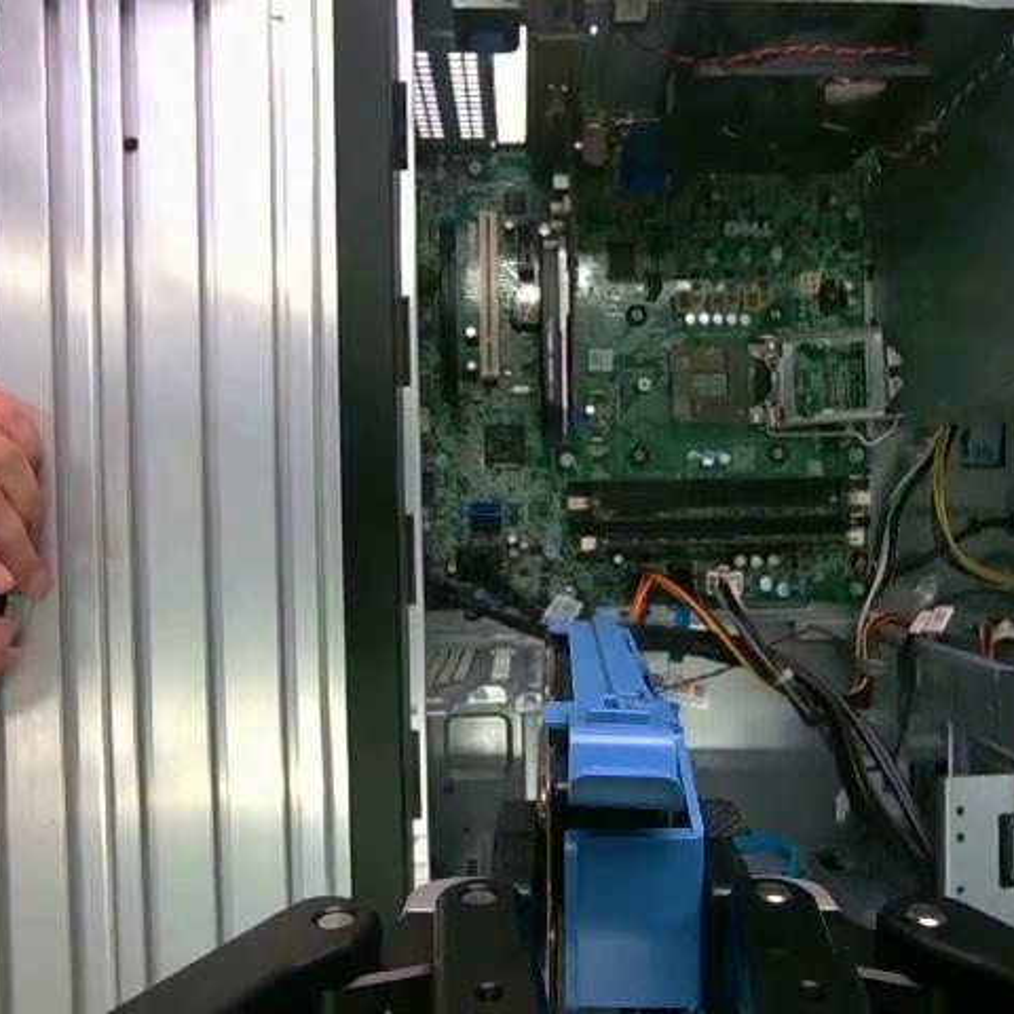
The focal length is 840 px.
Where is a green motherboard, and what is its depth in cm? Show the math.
Location: (685, 455)
Edges: (650, 199), (650, 565)
Span in the image = 565 - 199 = 366 px
Real span ~ 19.6 cm
Distance = focal length * real span / span in the image = 840 * 19.6 / 366 = 45.0 cm
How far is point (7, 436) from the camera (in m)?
0.433
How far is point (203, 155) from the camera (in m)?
0.461
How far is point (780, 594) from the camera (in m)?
0.447
